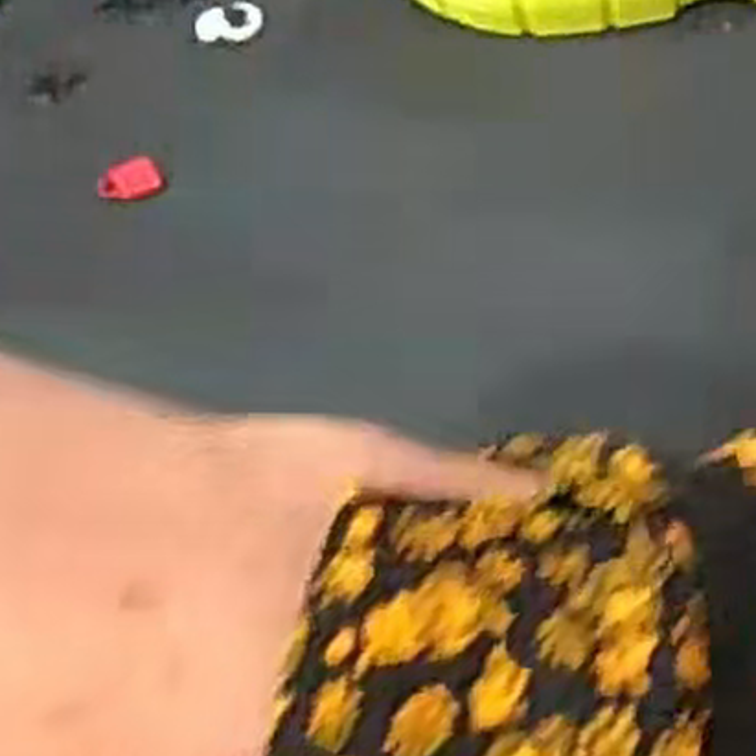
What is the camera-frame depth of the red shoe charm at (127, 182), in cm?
59.1
